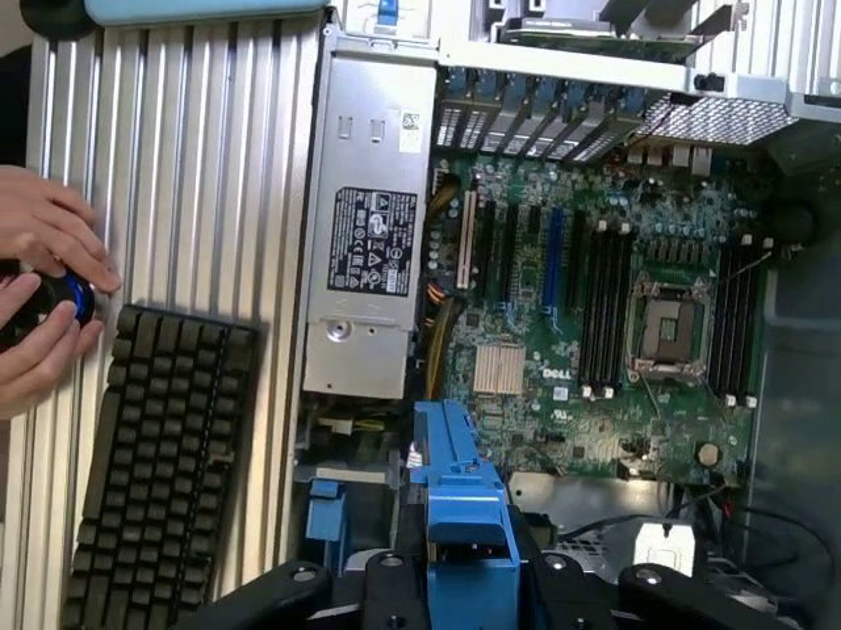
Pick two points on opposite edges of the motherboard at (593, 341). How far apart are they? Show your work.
Actual span ~ 28.9 cm
Endpoints: (587, 475), (602, 166)
Apparent span = sqrt((602 - 587)**2 + (475 - 166)**2) = 309 px
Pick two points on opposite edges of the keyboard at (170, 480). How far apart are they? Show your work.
Actual span ~ 12.3 cm
Endpoints: (92, 465), (227, 491)
Apparent span = sqrt((227 - 92)**2 + (491 - 465)**2) = 137 px
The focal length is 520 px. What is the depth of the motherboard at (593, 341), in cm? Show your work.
Depth = focal length * actual span / apparent span = 520 * 28.9 / 309 = 48.6 cm
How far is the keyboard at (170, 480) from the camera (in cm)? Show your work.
Depth = focal length * actual span / apparent span = 520 * 12.3 / 137 = 46.7 cm
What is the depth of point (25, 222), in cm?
41.9
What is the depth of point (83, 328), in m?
0.466
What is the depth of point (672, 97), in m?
0.336
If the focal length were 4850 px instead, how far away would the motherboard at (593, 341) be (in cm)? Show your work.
Depth = focal length * actual span / apparent span = 4850 * 28.9 / 309 = 453.6 cm
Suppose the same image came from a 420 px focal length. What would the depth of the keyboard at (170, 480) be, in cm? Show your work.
Depth = focal length * actual span / apparent span = 420 * 12.3 / 137 = 37.7 cm
